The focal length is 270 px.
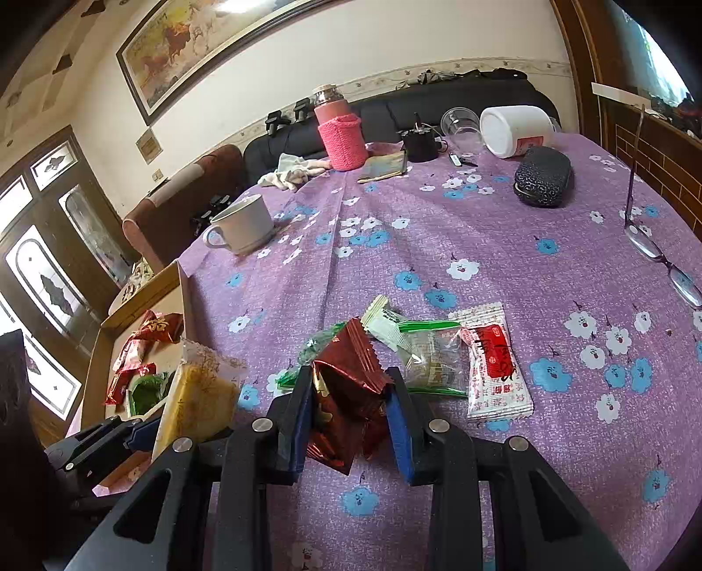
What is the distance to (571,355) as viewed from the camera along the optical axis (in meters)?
0.123

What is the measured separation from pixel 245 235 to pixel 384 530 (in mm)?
358

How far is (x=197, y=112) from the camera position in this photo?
1420mm

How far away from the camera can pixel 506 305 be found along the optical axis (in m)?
0.167

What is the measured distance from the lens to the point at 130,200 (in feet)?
7.155

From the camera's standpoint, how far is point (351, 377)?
0.105 m

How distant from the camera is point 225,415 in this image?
12.3 cm

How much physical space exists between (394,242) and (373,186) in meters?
0.173

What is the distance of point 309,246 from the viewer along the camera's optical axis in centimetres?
31.0

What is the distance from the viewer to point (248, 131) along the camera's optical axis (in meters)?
1.527

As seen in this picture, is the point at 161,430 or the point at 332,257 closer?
the point at 161,430

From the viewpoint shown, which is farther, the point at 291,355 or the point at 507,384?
the point at 291,355

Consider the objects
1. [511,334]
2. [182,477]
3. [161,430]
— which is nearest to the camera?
[182,477]

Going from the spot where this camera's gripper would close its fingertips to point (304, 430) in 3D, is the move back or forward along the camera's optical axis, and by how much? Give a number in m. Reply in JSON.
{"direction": "back", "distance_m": 0.046}

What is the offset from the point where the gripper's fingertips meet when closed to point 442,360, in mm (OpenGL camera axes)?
(53, 4, -14)

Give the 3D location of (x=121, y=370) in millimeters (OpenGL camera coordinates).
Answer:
(-297, -89, -255)

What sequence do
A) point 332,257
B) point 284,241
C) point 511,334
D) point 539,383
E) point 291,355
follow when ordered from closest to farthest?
1. point 539,383
2. point 511,334
3. point 291,355
4. point 332,257
5. point 284,241

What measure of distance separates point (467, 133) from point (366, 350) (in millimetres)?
437

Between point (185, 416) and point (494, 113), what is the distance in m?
0.483

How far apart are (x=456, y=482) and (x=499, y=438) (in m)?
0.086

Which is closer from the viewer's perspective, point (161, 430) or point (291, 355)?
point (161, 430)

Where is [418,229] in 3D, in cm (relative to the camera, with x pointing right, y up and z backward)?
(7.3, 7.5, -26.2)

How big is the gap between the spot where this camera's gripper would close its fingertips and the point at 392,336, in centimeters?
5.1

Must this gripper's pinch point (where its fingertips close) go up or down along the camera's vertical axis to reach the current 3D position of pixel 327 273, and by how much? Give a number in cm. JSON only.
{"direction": "up", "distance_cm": 6.4}

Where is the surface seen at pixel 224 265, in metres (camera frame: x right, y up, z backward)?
(-0.183, 0.056, -0.372)

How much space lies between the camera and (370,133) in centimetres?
118.9

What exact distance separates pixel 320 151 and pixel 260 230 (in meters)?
1.223
